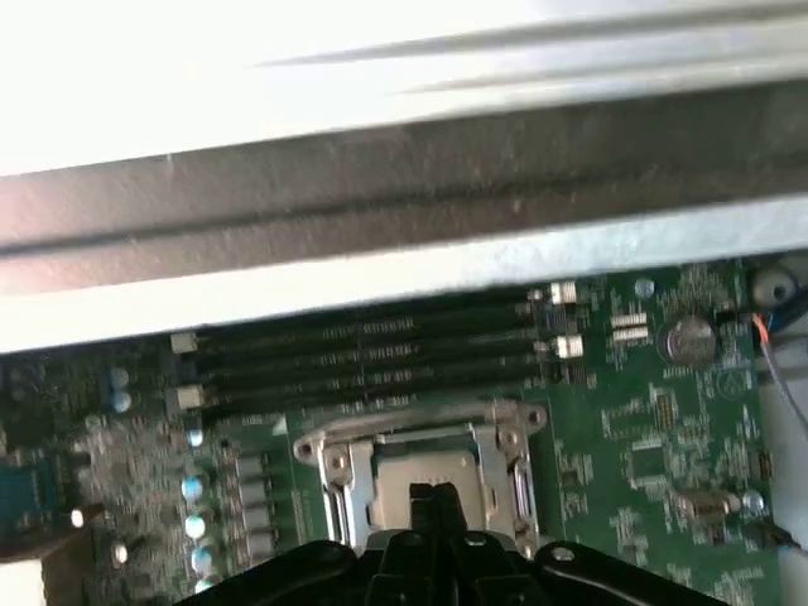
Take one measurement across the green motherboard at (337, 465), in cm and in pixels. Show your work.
Physical size ≈ 29.1 cm
Edge pixels: (58, 487), (760, 432)
Size in the image = √((760 - 58)² + (487 - 432)²) = 704 px
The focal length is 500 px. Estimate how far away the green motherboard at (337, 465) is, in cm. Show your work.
Depth = focal length × physical size / size in the image = 500 × 29.1 / 704 = 20.7 cm
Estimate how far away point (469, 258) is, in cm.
5.4
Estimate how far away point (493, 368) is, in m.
0.20
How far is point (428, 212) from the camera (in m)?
0.05
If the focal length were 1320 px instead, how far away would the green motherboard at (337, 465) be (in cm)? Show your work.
Depth = focal length × physical size / size in the image = 1320 × 29.1 / 704 = 54.6 cm
